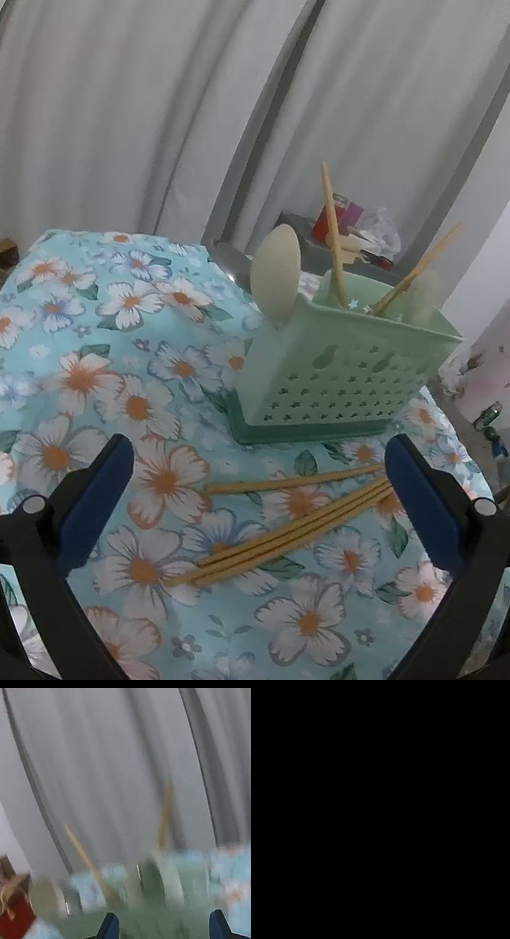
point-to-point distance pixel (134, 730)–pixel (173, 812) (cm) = 46.7
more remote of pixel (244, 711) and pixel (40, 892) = pixel (244, 711)
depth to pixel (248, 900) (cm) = 28.3
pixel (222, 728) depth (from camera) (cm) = 85.6
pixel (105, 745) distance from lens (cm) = 121.3
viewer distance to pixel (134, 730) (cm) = 114.1
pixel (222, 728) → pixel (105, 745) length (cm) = 60.1
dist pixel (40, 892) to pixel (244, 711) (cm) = 100.2
